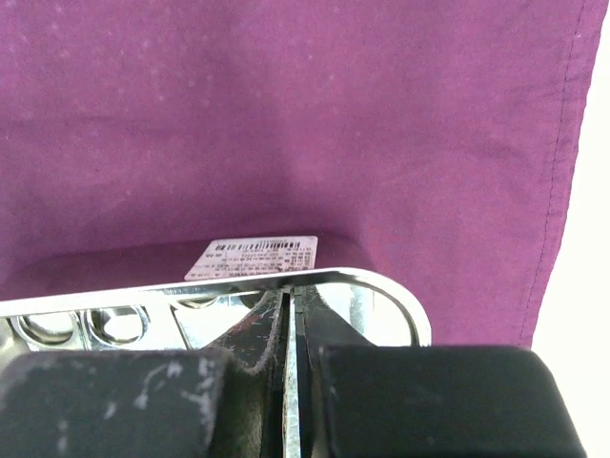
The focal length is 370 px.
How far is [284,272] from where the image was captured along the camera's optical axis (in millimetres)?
108

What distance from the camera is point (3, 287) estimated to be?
12.0 cm

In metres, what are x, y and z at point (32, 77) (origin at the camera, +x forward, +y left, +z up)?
(0.116, 0.085, 0.048)

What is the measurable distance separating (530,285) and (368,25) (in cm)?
12.4

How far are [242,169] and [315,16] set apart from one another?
5.4 centimetres

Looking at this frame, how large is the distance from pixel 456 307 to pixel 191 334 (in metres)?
0.114

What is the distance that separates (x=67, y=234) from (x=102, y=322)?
39mm

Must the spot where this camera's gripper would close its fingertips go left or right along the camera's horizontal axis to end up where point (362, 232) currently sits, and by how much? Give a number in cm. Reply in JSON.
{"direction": "right", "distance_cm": 2.6}

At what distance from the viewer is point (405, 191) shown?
0.139 meters

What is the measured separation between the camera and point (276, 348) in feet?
0.262

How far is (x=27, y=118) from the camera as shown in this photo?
12.0 cm

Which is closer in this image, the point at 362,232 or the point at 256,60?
the point at 256,60

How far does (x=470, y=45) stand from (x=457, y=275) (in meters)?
0.087

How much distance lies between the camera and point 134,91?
119mm

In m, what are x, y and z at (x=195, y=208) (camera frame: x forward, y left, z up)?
(0.136, 0.040, 0.009)

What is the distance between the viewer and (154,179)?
0.430 feet

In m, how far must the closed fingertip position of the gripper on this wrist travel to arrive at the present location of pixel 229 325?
0.034

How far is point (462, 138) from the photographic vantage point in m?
0.133

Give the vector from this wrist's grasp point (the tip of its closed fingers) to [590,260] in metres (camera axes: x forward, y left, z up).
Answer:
(0.015, -0.131, 0.007)

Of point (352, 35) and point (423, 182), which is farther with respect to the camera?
point (423, 182)

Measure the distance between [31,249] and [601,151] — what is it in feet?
0.724

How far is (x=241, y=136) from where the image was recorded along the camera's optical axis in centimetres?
12.7

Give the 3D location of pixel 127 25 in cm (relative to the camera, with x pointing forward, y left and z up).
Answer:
(11.2, 5.4, 6.3)

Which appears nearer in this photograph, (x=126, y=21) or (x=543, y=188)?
(x=126, y=21)

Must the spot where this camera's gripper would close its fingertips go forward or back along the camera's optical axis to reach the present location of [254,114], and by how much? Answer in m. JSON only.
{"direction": "back", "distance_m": 0.024}
